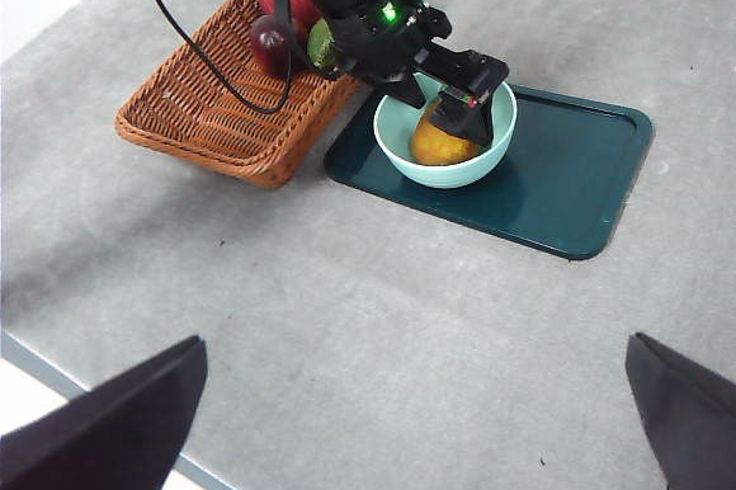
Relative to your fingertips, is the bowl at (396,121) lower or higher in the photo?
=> higher
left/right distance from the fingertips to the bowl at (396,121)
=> 1.7 centimetres left
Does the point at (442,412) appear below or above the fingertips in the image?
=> below
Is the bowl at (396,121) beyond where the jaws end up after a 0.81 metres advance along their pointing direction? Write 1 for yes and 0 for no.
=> 0
